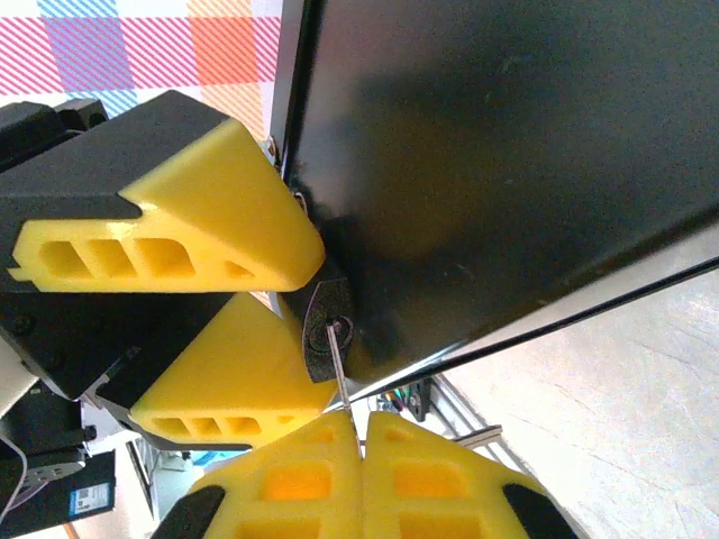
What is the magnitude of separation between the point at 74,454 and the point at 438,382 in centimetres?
34.4

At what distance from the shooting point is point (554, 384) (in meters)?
0.301

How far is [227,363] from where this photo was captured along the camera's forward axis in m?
0.140

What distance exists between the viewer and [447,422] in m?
0.462

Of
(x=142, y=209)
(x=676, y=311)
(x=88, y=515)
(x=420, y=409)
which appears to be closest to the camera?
(x=142, y=209)

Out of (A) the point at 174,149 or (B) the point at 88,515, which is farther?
(B) the point at 88,515

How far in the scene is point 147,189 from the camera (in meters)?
0.081

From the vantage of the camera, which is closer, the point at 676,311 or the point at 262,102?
the point at 676,311

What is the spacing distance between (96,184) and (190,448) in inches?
3.91

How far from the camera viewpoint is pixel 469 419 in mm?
420

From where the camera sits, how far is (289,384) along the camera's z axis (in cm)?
13.0

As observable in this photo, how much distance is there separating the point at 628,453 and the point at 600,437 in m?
0.018

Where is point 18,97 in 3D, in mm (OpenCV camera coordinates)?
(-438, -227, 570)

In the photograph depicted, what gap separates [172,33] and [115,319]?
0.600 metres

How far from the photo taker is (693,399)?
0.212 metres

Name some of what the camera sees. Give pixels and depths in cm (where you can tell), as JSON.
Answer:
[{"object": "black rectangular box", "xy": [506, 168]}, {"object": "padlock", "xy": [326, 327], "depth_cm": 11.2}]

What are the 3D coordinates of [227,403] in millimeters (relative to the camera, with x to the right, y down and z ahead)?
(-37, 39, 129)

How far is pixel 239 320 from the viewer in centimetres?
15.5
